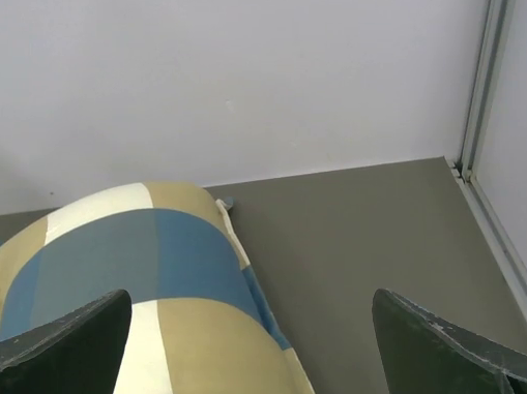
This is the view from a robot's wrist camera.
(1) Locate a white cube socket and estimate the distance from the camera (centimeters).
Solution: Not in this picture.
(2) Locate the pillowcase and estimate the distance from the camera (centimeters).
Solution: x=178, y=331, 36 centimeters
